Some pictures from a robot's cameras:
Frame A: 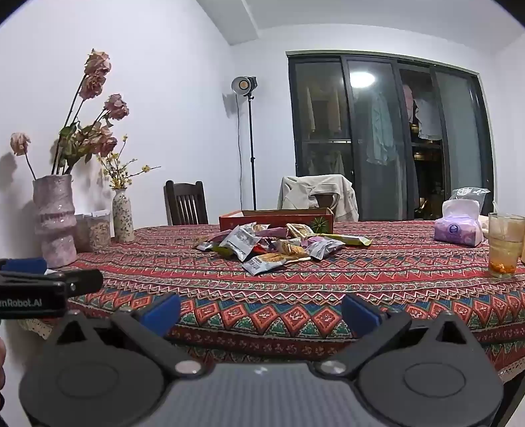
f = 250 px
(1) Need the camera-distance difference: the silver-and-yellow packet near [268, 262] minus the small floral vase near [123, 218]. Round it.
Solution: -34 cm.
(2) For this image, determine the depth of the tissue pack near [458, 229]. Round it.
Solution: The depth is 50 cm.
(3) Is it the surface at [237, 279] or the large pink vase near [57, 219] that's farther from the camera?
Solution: That would be the large pink vase near [57, 219].
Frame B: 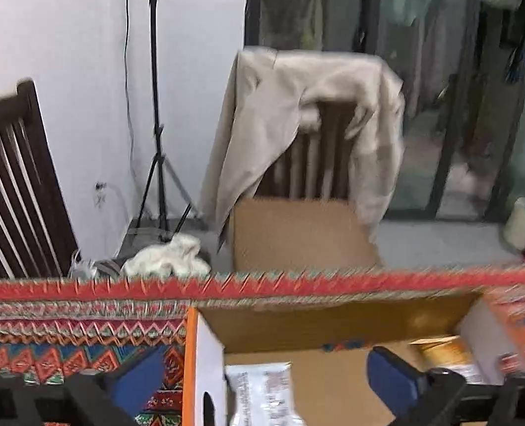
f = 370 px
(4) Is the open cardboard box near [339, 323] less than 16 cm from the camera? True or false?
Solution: false
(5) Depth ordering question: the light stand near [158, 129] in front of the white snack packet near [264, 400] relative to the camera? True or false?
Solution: false
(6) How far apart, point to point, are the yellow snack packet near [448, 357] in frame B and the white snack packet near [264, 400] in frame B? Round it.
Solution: approx 21 cm
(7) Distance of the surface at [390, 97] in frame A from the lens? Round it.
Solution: I'd estimate 216 cm.
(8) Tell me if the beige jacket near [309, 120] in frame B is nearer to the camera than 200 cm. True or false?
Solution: true
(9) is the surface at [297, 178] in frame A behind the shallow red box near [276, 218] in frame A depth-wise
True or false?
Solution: true
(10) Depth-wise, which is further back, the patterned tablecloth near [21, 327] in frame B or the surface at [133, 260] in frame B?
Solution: It would be the surface at [133, 260] in frame B.
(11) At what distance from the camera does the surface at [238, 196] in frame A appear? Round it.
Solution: Depth: 225 cm.
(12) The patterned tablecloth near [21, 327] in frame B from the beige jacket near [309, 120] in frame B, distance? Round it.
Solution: About 90 cm apart.
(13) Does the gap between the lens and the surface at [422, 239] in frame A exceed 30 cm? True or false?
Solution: true
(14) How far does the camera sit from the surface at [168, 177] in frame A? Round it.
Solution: Roughly 129 cm from the viewpoint.
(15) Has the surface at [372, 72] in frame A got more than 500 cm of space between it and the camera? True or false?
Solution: false
